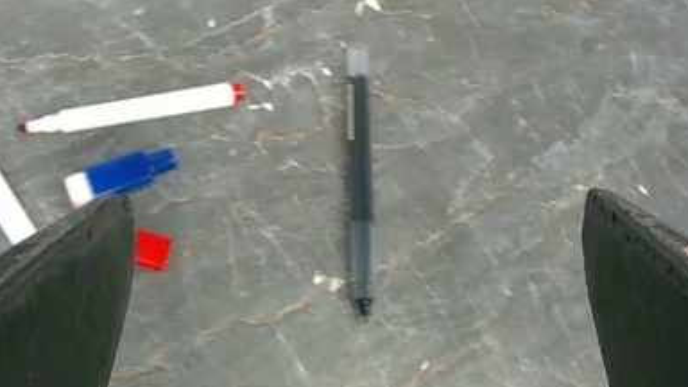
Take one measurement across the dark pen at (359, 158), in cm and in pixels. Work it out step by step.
True size ≈ 11.5 cm
Edge pixels: (357, 47), (362, 317)
Apparent size = √((362 − 357)² + (317 − 47)²) = 270 px
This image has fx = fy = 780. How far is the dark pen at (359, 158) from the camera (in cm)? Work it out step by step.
Distance from the camera = focal length × true size / apparent size = 780 × 11.5 / 270 = 33.2 cm
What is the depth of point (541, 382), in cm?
32.9
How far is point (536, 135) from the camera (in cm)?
36.5
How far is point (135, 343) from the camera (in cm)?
28.3
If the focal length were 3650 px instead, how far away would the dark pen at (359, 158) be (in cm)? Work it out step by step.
Distance from the camera = focal length × true size / apparent size = 3650 × 11.5 / 270 = 155.5 cm
